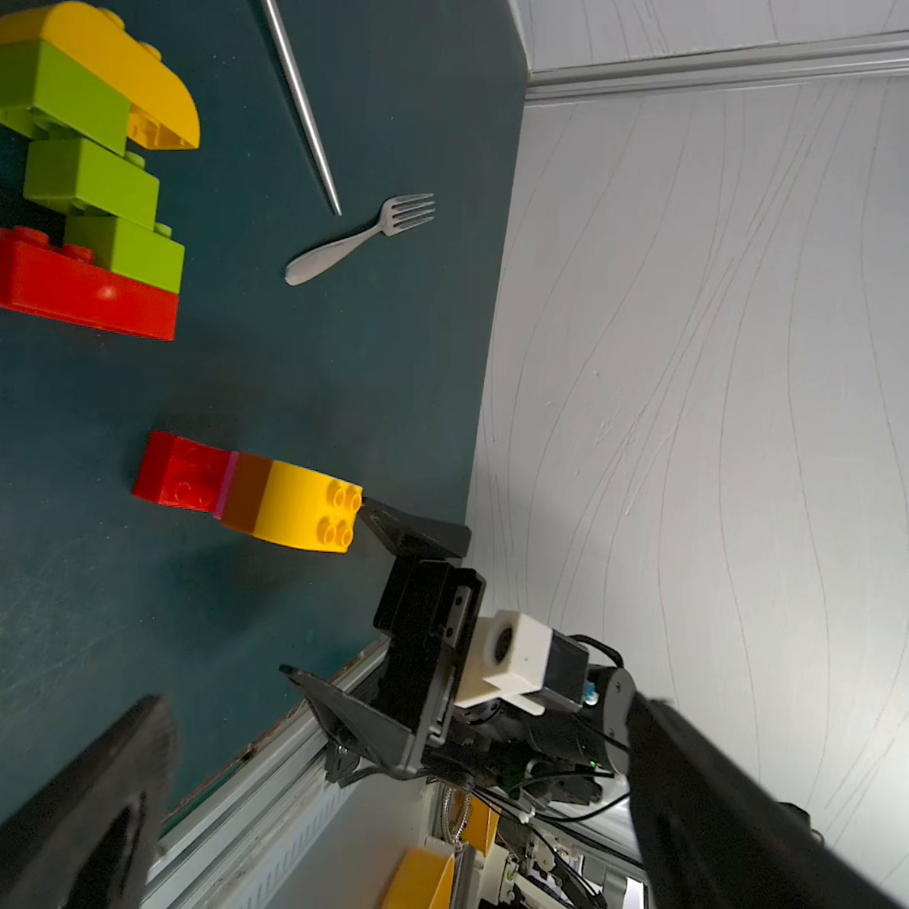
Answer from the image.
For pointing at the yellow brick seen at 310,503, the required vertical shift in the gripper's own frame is down.
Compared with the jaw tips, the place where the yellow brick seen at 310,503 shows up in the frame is higher.
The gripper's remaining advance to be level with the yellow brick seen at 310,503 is 13 cm.
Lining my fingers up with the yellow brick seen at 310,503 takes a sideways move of 4 cm left.
